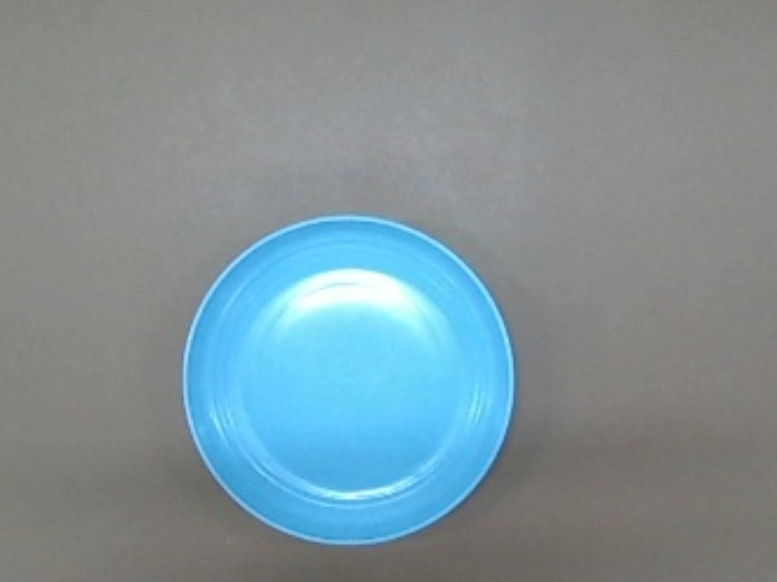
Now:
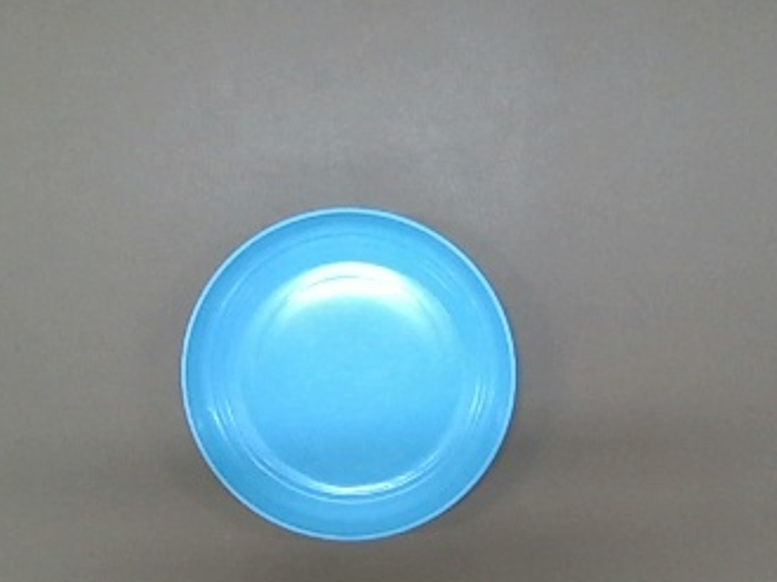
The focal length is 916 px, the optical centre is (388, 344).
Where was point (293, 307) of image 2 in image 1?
[293, 314]
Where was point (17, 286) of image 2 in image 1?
[20, 293]
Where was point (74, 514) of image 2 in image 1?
[75, 519]
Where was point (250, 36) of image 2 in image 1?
[251, 46]
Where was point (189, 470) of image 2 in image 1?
[190, 475]
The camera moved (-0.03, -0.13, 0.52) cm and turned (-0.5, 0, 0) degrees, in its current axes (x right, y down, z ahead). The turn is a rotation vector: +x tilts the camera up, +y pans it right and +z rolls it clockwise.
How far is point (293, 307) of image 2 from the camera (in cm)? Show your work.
In image 1: (293, 314)
Lens distortion: small
With the camera's turn undone = (293, 314) rotated by (0.5, 0, 0) degrees = (293, 306)
Parallax in y = 306 − 307 = -1 px, too small to triangulate
Depth ≈ 55.6 cm
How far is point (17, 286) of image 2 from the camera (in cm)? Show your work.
In image 1: (20, 293)
Lens distortion: small
With the camera's turn undone = (20, 293) rotated by (0.5, 0, 0) degrees = (20, 285)
Parallax in x = 20 − 17 = 3 px, too small to triangulate
Depth ≈ 56.3 cm
